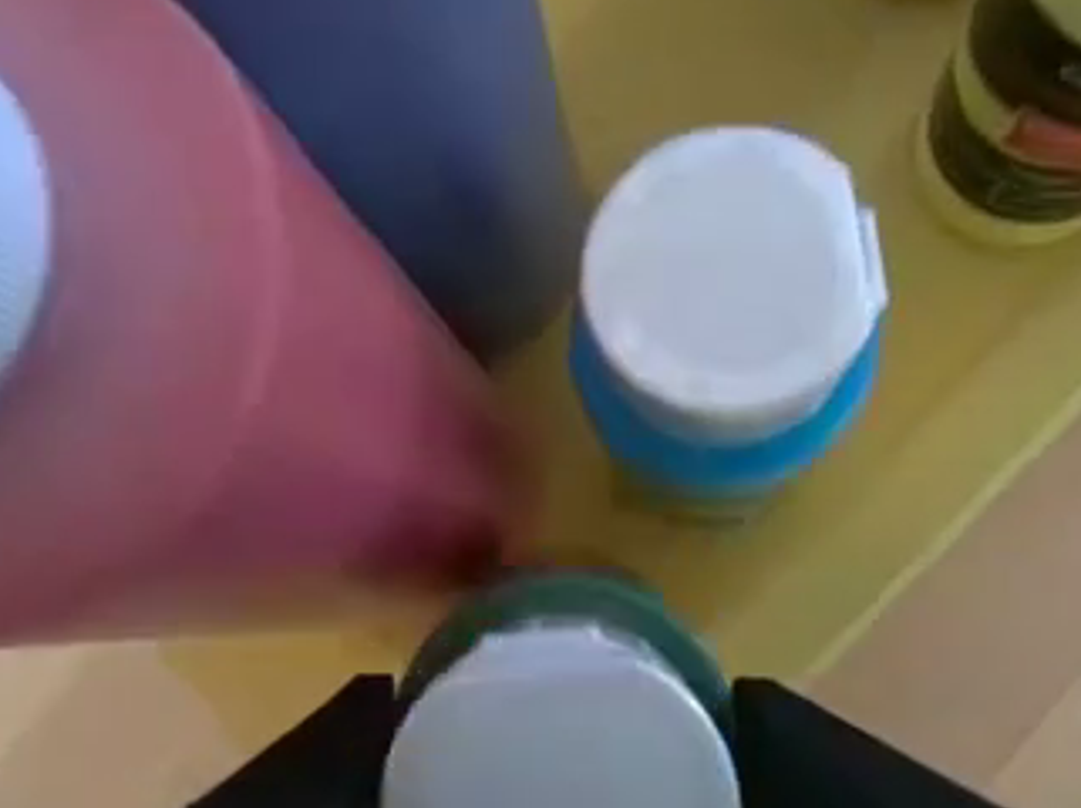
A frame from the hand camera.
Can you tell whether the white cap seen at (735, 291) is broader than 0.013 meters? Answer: yep
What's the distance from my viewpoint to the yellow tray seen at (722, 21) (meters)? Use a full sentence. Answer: In this image, the depth of the yellow tray seen at (722, 21) is roughly 0.201 meters.
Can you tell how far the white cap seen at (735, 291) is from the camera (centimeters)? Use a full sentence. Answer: The camera sees the white cap seen at (735, 291) at a depth of 9.8 centimeters.
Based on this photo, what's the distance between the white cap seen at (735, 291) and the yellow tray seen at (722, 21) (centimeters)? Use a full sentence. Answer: The direct distance between the white cap seen at (735, 291) and the yellow tray seen at (722, 21) works out to 12.8 centimeters.
